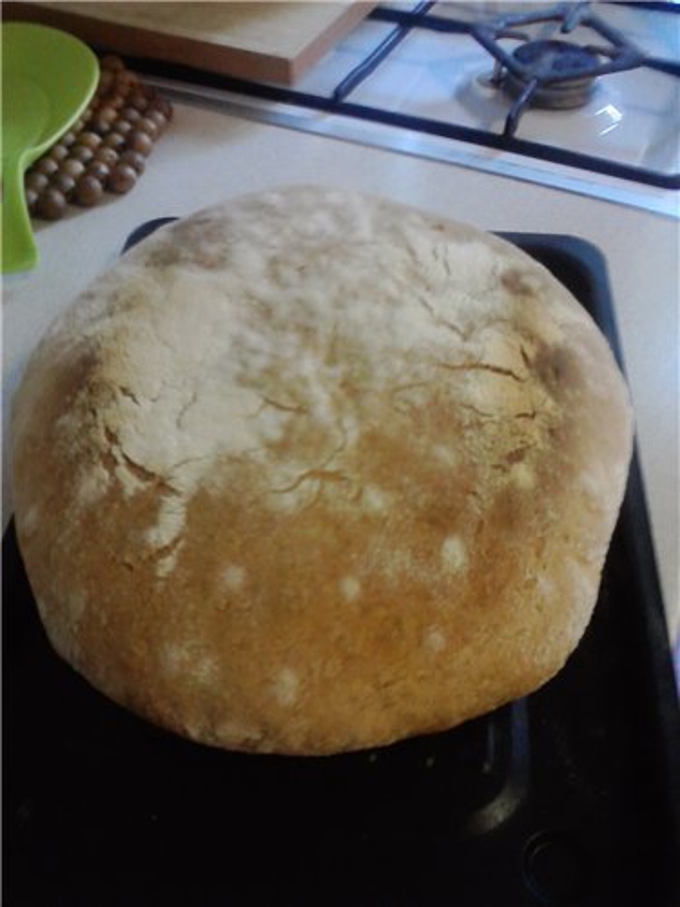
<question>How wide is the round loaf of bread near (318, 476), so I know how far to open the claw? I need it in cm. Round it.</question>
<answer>about 29 centimeters</answer>
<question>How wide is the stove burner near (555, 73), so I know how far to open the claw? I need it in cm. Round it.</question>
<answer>about 6 centimeters</answer>
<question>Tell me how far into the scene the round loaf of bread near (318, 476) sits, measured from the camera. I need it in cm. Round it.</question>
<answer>about 74 centimeters</answer>
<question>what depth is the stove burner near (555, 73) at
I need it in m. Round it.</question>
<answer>about 1.07 meters</answer>
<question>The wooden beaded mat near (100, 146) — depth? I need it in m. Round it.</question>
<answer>about 1.05 meters</answer>
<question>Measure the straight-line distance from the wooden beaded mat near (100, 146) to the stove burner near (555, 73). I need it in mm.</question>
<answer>about 339 millimeters</answer>
